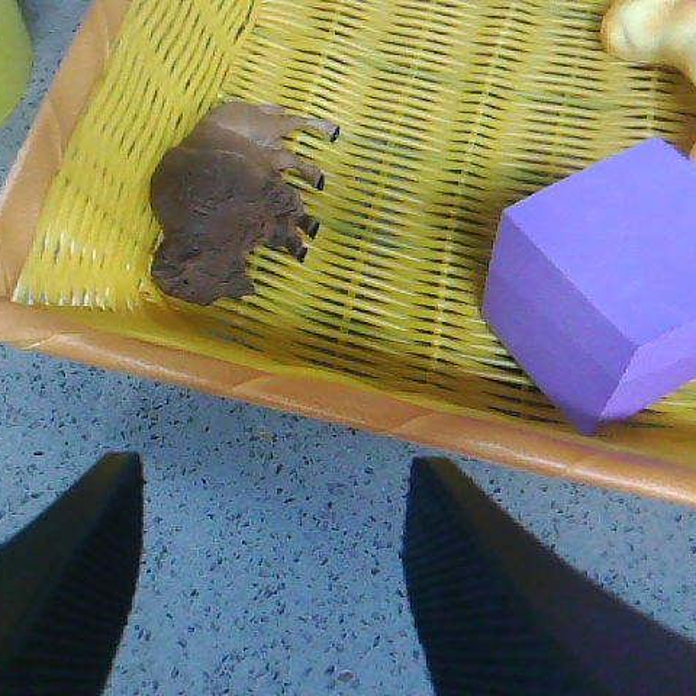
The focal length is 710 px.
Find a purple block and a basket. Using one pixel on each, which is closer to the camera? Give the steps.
Purple block: pixel (615, 296), depth ≈ 20.3 cm
Basket: pixel (466, 105), depth ≈ 30.9 cm
Compare the depths: 20.3 < 30.9
Closer to the camera: purple block
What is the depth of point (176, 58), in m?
0.273
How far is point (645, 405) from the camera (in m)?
0.242
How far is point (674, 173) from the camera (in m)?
0.225
